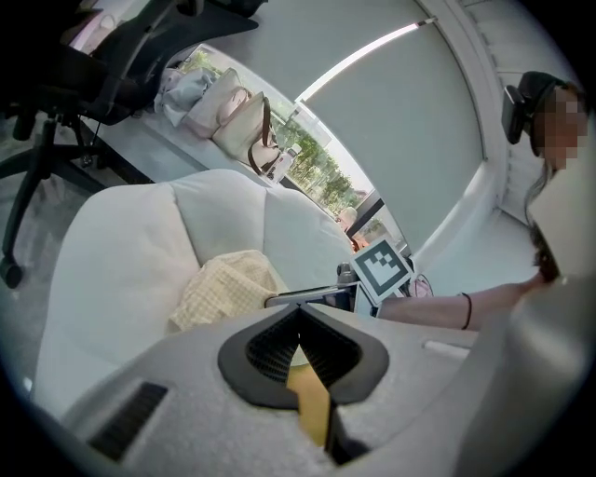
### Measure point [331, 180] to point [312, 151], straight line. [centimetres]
29.7 cm

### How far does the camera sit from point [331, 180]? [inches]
46.6 in

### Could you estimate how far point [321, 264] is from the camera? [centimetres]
49.0 cm

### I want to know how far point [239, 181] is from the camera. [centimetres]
32.4 cm

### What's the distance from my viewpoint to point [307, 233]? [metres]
0.483 m

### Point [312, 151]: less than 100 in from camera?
Yes

